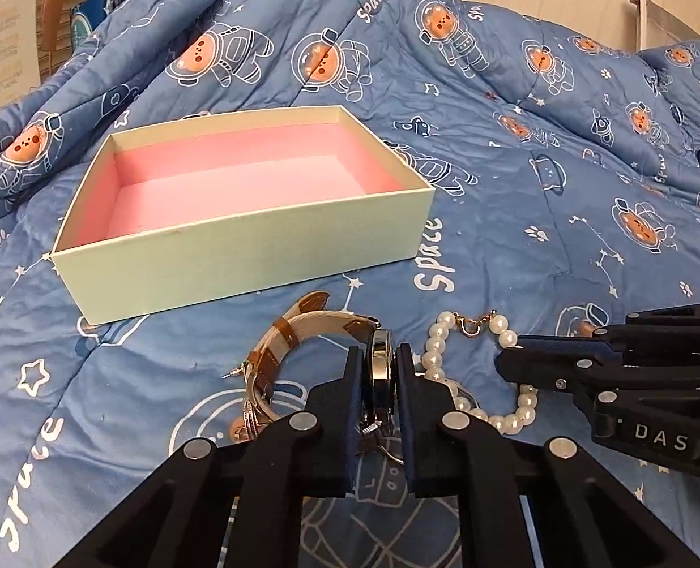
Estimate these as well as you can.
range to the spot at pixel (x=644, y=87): 42cm.
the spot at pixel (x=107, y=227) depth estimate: 20cm.
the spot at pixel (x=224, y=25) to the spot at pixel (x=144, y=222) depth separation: 6cm.
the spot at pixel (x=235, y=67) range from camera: 30cm.
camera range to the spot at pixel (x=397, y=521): 10cm.
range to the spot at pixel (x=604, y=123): 43cm.
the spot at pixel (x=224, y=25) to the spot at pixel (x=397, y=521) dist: 43cm.
